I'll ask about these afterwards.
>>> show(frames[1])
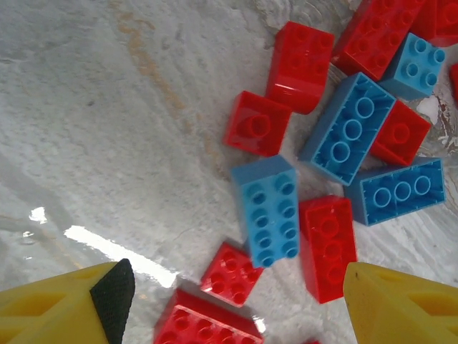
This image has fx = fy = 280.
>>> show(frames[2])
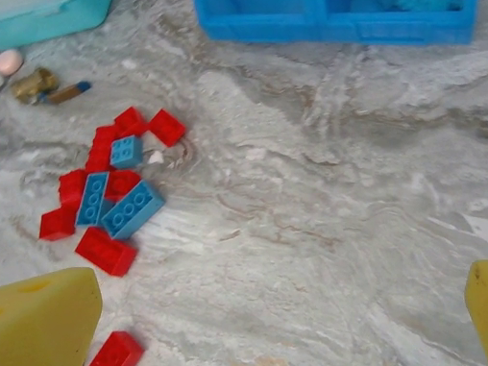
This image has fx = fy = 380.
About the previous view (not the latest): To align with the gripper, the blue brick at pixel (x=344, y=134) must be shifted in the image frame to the left.
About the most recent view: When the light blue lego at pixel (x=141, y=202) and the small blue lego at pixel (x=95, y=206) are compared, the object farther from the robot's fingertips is the small blue lego.
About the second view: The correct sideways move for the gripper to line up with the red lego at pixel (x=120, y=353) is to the left.
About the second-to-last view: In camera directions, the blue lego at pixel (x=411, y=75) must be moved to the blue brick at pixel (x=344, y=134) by 47 millimeters left, 39 millimeters down and 7 millimeters back.
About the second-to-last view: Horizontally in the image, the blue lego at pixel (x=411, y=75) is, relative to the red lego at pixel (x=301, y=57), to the right.
